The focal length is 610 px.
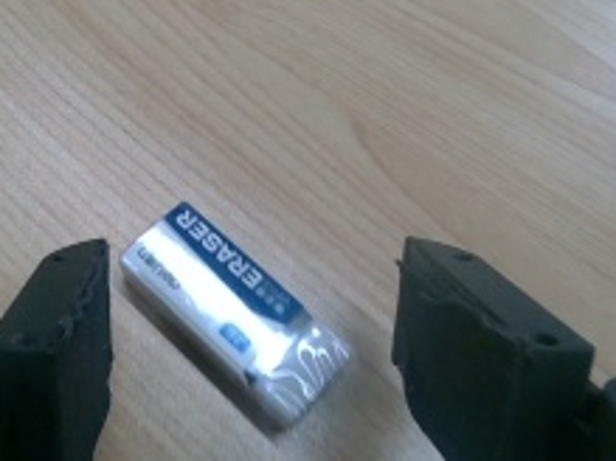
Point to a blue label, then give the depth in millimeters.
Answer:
(243, 274), 112 millimeters

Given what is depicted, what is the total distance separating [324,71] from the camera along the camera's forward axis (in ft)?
0.49

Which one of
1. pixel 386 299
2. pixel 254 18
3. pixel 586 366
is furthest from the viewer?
pixel 254 18

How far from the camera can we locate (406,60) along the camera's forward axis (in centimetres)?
15.3

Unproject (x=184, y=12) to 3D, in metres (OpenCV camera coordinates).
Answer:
(-0.031, -0.054, 0.149)

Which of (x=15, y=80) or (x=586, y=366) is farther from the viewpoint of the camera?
(x=15, y=80)

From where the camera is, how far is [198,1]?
15.1 centimetres

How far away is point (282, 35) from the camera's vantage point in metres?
0.15

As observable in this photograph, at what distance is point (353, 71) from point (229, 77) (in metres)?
0.03

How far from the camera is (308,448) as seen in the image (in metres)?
0.11

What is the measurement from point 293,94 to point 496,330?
0.09m

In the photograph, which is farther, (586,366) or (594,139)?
(594,139)

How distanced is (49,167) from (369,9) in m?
0.09

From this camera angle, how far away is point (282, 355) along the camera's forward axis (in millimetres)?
107

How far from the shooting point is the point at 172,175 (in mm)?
130

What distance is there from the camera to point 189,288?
10.9 cm

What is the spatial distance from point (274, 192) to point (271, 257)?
0.049ft

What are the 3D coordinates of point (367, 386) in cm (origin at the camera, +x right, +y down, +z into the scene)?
(1.1, 3.0, 11.9)
